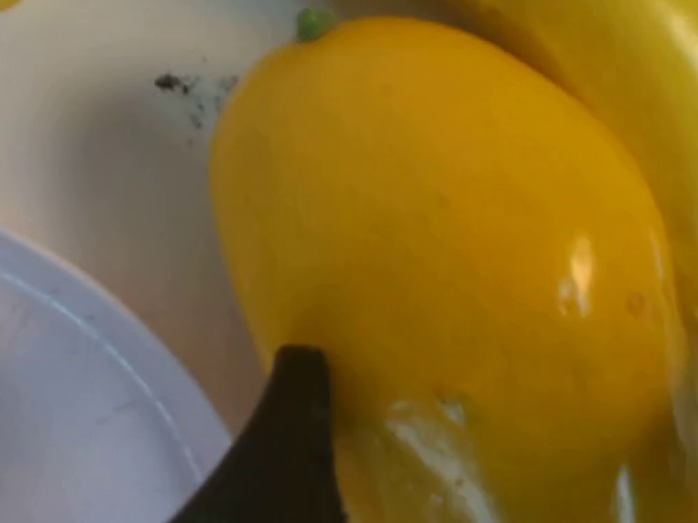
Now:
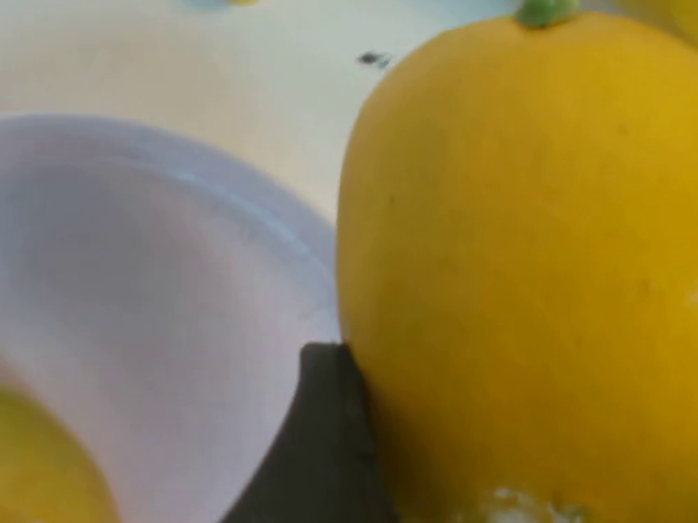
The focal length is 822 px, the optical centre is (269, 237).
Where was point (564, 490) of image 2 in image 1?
moved
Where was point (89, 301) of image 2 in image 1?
out of view
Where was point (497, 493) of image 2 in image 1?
moved
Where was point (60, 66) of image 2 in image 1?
out of view
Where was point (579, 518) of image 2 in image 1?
moved
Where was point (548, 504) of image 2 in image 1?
moved
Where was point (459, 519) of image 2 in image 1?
moved
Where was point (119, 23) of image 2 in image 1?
out of view
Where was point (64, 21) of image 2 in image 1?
out of view
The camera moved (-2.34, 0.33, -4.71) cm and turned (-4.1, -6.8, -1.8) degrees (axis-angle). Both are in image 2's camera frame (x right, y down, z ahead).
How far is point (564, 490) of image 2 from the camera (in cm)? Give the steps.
In image 1: it moved, so can't triangulate
Depth by eye: about 8.6 cm
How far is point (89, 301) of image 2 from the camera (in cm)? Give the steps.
In image 1: out of view, so can't triangulate
Depth by eye: about 22.6 cm
